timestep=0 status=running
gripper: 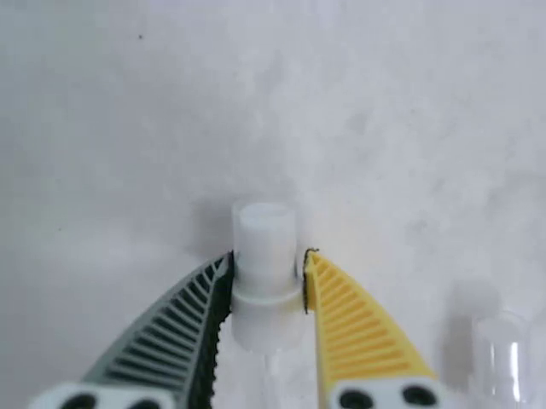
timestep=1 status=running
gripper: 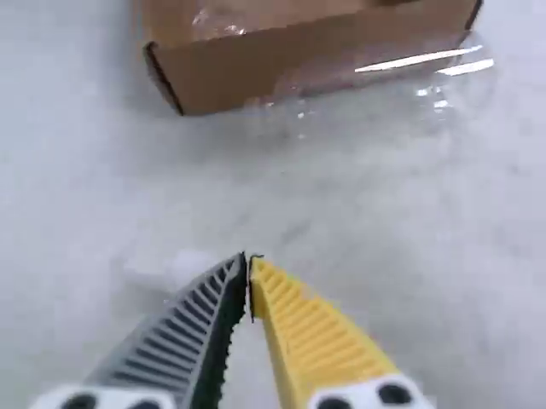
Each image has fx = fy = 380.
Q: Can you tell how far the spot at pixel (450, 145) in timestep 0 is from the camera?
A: The distance from the camera to the spot at pixel (450, 145) in timestep 0 is 120 millimetres.
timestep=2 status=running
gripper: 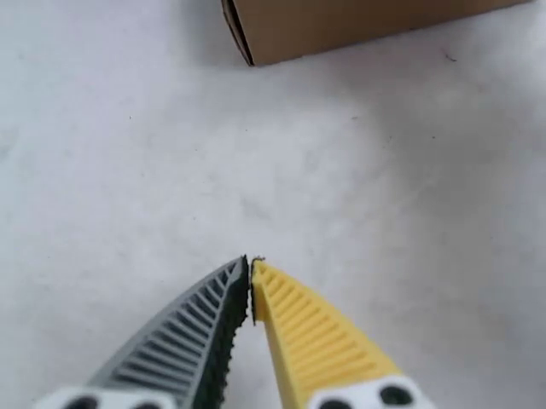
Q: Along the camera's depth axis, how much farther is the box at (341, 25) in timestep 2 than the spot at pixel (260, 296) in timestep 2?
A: Relative to the spot at pixel (260, 296) in timestep 2, the box at (341, 25) in timestep 2 is further back by 71 millimetres.
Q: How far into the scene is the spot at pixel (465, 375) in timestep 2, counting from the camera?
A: Along the camera's viewing axis, the spot at pixel (465, 375) in timestep 2 is 138 millimetres out.
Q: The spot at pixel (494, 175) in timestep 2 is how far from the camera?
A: Along the camera's viewing axis, the spot at pixel (494, 175) in timestep 2 is 164 millimetres out.
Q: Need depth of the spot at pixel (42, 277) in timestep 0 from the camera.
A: The depth of the spot at pixel (42, 277) in timestep 0 is 138 millimetres.
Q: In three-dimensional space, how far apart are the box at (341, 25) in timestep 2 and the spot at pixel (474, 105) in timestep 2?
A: The estimated distance from the spot at pixel (474, 105) in timestep 2 to the box at (341, 25) in timestep 2 is 74 millimetres.
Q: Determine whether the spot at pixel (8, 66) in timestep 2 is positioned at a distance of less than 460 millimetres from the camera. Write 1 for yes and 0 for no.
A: 1
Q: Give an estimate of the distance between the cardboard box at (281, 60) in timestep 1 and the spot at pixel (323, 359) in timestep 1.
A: In the real scene, the cardboard box at (281, 60) in timestep 1 and the spot at pixel (323, 359) in timestep 1 are separated by 151 millimetres, point to point.
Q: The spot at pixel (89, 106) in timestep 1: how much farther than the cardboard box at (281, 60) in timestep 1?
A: Depth-wise, the spot at pixel (89, 106) in timestep 1 exceeds the cardboard box at (281, 60) in timestep 1 by 31 millimetres.
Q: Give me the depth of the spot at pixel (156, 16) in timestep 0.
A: From the lens, the spot at pixel (156, 16) in timestep 0 is about 111 millimetres away.
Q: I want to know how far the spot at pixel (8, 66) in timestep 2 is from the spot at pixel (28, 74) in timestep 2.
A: Between the spot at pixel (8, 66) in timestep 2 and the spot at pixel (28, 74) in timestep 2, the distance is 22 millimetres.
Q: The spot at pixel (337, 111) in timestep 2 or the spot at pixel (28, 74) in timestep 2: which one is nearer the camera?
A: The spot at pixel (337, 111) in timestep 2 and the spot at pixel (28, 74) in timestep 2 differ in depth, and the closer of them is the spot at pixel (337, 111) in timestep 2.
